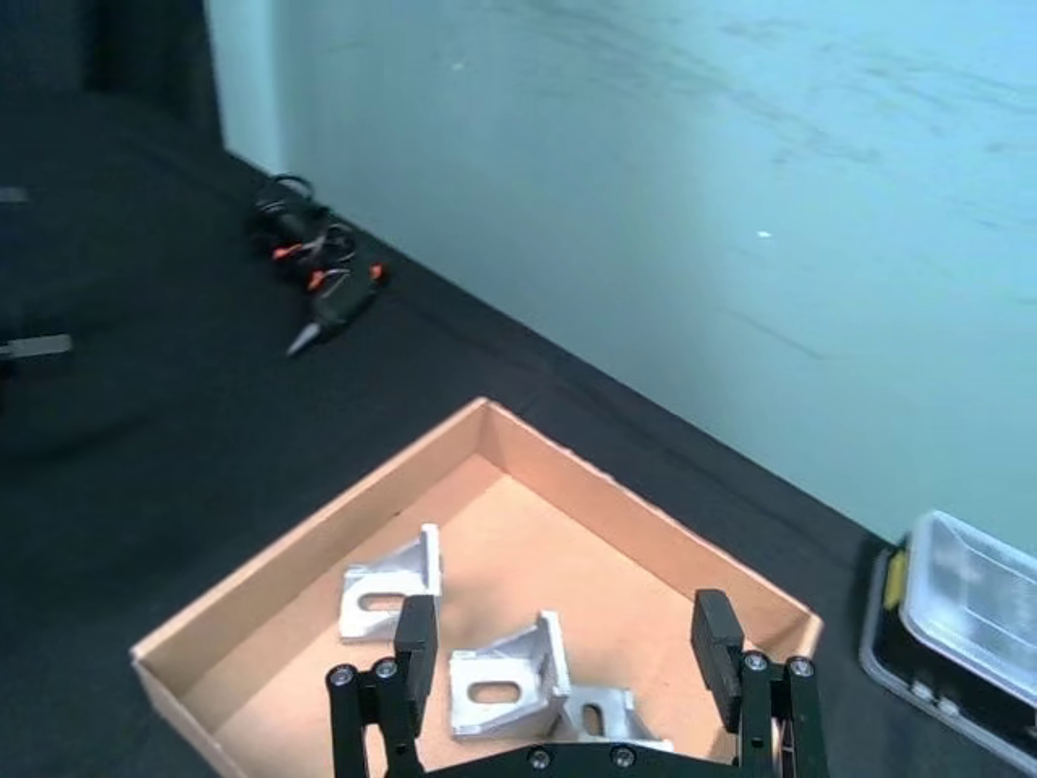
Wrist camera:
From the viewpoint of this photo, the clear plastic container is 12 in away.
